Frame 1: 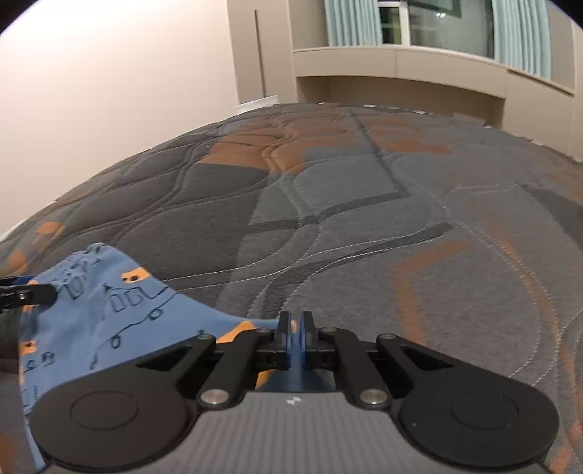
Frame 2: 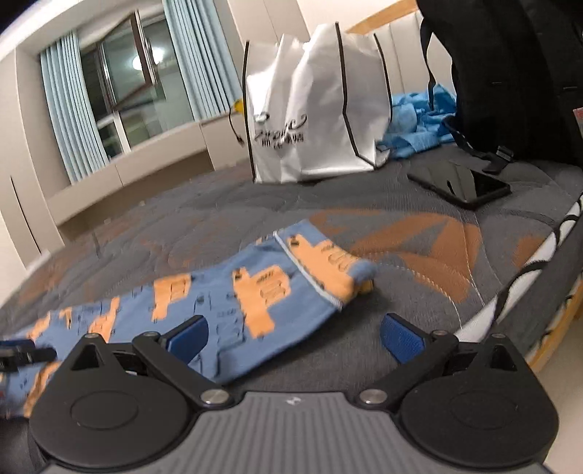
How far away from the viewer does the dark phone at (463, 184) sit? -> 28.0 cm.
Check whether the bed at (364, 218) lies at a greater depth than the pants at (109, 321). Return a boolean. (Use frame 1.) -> True
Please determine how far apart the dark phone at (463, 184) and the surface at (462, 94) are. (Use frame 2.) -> Around 25.6 cm.
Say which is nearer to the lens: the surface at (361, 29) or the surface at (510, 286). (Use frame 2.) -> That's the surface at (510, 286).
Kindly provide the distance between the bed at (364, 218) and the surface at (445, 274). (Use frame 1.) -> Roughly 10.8 cm.
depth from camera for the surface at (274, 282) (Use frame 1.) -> About 21.4 cm from the camera.
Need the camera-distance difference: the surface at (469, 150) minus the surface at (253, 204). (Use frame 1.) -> Close to 17.9 cm.
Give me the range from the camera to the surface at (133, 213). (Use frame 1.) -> Roughly 33.9 cm.
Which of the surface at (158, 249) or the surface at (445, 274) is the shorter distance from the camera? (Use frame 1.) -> The surface at (445, 274) is nearer.
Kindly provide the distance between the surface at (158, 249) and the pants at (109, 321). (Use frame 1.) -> The distance is about 11.8 cm.
